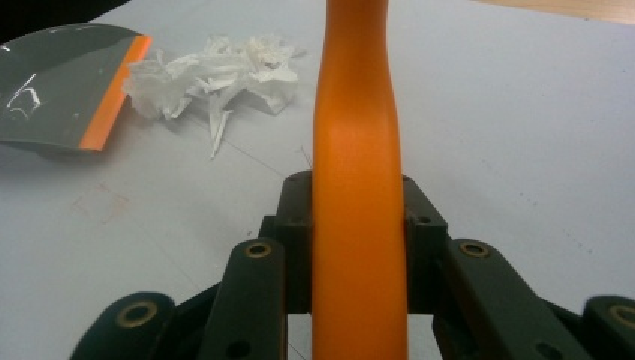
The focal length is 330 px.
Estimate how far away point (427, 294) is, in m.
0.078
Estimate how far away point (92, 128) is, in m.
0.281
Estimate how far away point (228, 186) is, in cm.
24.1
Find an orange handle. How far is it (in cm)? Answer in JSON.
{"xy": [358, 288], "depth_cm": 7.3}
